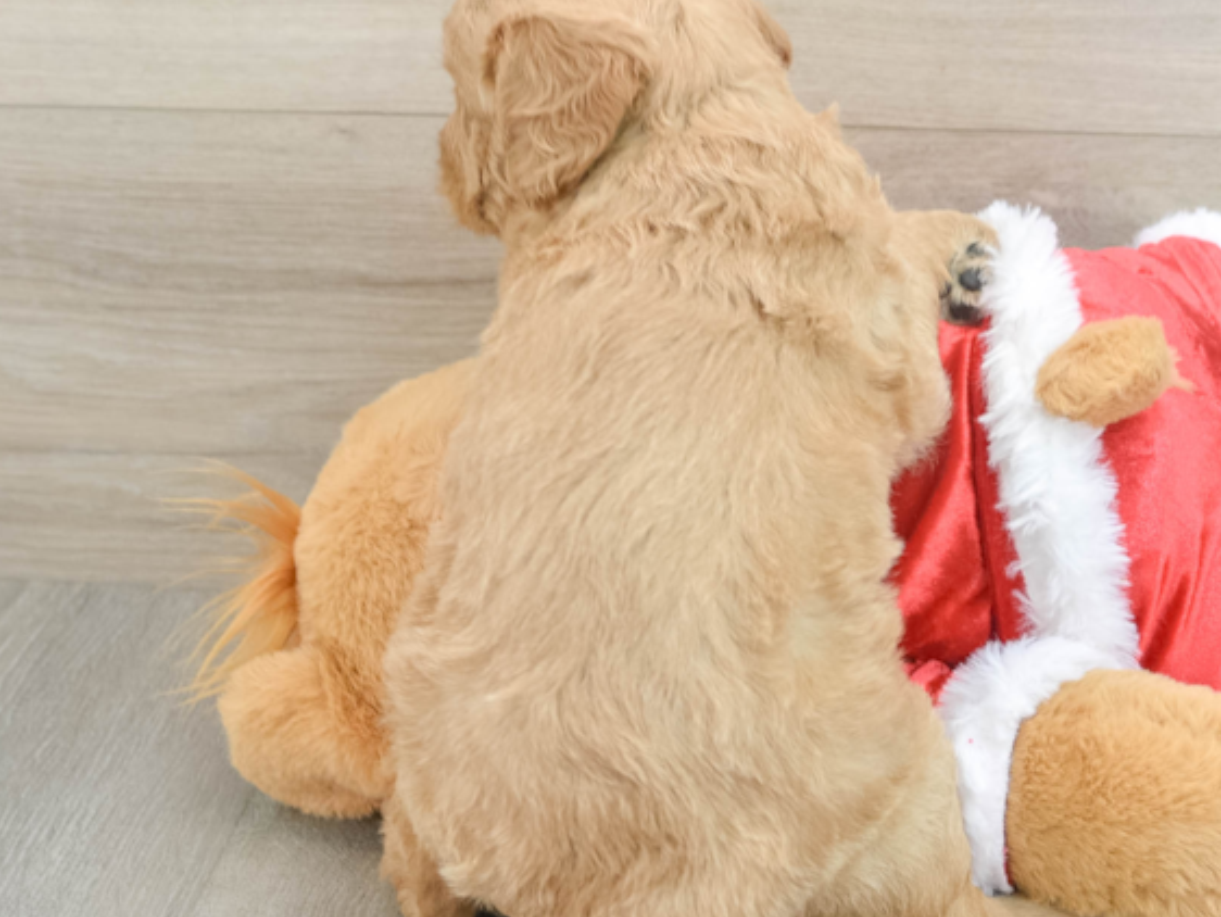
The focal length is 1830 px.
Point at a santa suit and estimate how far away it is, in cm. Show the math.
Position in the image: (1141, 511)
Endpoints: (1004, 889), (1148, 231)
Apparent span = √((1148 - 1004)² + (889 - 231)²) = 674 px
True span ≈ 22.0 cm
Distance = focal length · true span / apparent span = 1830 · 22.0 / 674 = 59.7 cm
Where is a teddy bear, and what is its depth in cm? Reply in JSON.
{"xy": [1119, 639], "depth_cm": 58.8}
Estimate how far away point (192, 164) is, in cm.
73.6
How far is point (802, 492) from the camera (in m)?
0.51
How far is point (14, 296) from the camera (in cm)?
77.2
